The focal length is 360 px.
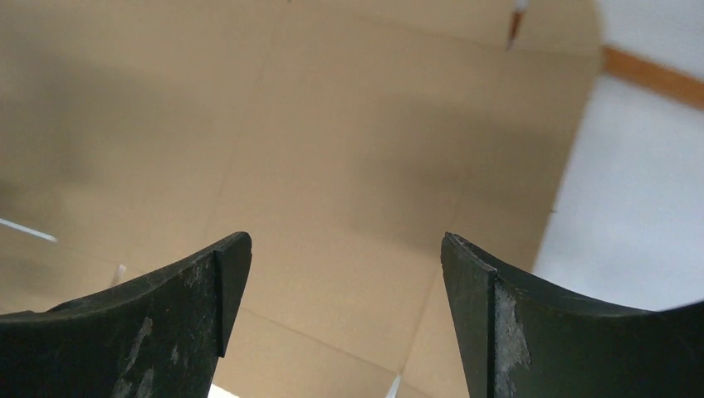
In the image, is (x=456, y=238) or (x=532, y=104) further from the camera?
(x=532, y=104)

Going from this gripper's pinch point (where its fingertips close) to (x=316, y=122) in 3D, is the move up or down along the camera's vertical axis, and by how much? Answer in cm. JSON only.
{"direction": "up", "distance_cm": 8.2}

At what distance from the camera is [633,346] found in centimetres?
5.0

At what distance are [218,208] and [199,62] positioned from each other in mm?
127

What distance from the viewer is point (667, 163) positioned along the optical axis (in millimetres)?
305

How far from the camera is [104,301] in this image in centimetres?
8.0

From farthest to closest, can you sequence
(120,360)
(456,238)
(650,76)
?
(650,76), (456,238), (120,360)

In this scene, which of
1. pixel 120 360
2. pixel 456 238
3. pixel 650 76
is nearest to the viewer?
pixel 120 360

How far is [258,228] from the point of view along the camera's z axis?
30.1 centimetres

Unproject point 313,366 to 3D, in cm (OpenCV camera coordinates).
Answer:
(-3.7, 14.0, 29.6)

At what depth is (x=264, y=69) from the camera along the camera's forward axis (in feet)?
1.008

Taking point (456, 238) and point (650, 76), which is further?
point (650, 76)

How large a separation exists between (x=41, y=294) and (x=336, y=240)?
0.249 metres

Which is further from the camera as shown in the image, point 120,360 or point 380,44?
point 380,44

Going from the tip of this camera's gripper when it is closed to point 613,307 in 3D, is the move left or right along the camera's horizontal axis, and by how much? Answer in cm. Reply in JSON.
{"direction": "right", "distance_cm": 5.7}

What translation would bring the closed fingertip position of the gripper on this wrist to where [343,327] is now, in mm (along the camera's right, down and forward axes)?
(-7, 89, 148)

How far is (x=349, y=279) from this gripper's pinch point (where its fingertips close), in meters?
0.158

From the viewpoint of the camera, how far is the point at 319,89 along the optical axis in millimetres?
306

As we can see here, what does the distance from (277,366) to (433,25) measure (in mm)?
317

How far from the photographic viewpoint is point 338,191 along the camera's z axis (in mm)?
303

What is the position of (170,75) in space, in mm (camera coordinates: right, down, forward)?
(-161, -105, 307)

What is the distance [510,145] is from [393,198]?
0.110 metres

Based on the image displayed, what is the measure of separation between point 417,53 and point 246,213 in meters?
0.199

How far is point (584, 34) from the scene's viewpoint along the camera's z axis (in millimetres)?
307

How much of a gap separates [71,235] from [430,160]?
308mm

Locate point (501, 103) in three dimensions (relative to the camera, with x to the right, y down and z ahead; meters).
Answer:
(0.122, -0.080, 0.306)

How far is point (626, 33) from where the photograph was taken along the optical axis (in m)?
0.306
